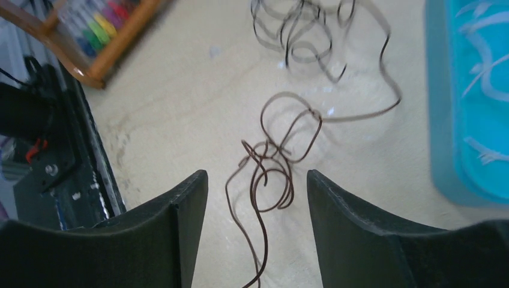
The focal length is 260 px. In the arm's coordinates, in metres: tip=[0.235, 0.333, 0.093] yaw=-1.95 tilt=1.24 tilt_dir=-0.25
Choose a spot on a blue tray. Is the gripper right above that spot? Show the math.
Blue tray: at (467, 28)
Going straight down, the gripper lands at: (291, 193)
Error right in the picture ≈ 0.147 m
Error up in the picture ≈ 0.119 m
Picture right, in the arm's axes = (cos(yaw), sin(yaw)) = (cos(-1.95), sin(-1.95)) = (-0.370, -0.929)
Picture up, in the arm's axes = (-sin(yaw), cos(yaw)) = (0.929, -0.370)
Move = error right × picture right + error up × picture up = 0.147 × (-0.370, -0.929) + 0.119 × (0.929, -0.370) = (0.056, -0.181) m
New position = tip + move = (0.235, 0.333) + (0.056, -0.181) = (0.291, 0.152) m
Distance to move = √(0.056² + (-0.181)²) = 0.189 m
Lined up (within 0.02 m)? 0.189 ≥ 0.02, so no
